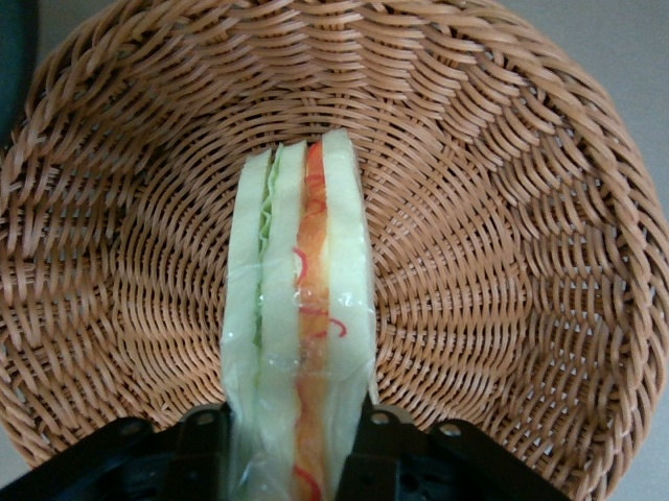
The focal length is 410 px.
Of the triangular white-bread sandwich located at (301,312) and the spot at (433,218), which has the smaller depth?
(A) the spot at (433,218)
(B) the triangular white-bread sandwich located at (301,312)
(B)

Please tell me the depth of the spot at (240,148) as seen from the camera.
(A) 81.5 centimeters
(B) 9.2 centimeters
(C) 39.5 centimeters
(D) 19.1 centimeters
(D)

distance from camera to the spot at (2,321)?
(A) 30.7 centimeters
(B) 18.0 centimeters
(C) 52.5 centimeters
(B)

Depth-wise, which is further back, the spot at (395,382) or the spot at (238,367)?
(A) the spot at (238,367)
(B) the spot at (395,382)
(B)

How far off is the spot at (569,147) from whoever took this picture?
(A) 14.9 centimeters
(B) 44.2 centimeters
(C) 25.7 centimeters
(A)

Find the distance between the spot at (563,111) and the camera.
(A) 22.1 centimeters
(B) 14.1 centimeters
(B)

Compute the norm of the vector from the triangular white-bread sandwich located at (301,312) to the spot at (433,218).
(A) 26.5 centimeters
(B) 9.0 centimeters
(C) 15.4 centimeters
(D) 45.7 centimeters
(B)

